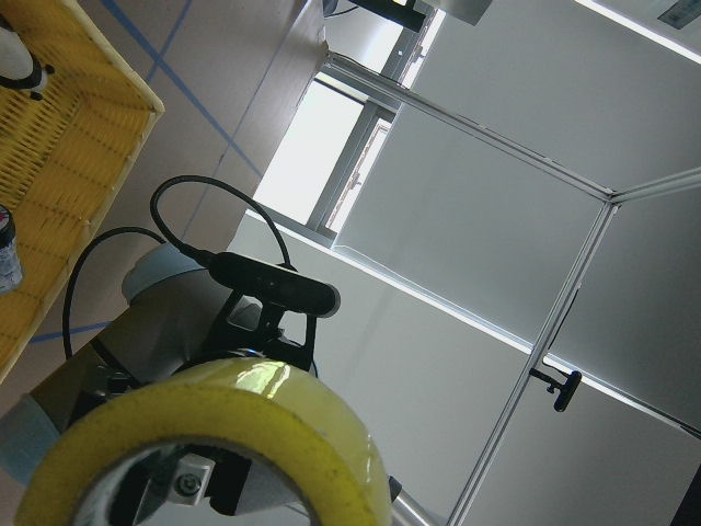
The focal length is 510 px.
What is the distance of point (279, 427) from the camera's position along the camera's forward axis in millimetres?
162

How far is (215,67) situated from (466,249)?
1.828 metres

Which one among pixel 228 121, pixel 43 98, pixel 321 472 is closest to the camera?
pixel 321 472

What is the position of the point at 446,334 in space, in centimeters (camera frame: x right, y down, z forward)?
(45.0, 32.7, 238.4)

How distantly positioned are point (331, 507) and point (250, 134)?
105.9cm

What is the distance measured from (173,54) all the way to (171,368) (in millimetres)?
451

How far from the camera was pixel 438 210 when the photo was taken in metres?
2.444

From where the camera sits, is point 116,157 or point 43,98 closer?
point 43,98

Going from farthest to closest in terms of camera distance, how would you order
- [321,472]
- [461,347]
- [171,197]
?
[461,347] → [171,197] → [321,472]

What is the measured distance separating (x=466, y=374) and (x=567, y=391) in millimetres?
1029

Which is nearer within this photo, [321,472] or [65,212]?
[321,472]

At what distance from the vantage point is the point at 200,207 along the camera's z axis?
1.042 m

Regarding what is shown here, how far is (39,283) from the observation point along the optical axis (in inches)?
19.91

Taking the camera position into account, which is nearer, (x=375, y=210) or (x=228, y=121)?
(x=228, y=121)

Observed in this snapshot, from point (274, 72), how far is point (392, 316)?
59.39 inches

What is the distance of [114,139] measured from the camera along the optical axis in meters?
0.522

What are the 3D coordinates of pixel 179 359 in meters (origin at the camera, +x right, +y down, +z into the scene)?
(-0.134, 0.074, 0.398)

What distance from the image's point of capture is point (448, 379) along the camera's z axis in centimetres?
238.7

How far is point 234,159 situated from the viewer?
1.112 metres

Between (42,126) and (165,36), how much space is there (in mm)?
220

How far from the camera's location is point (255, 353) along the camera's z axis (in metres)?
0.328

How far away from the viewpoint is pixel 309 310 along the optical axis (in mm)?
327

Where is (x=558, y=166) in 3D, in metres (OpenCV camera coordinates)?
(0.564, -0.269, 1.382)
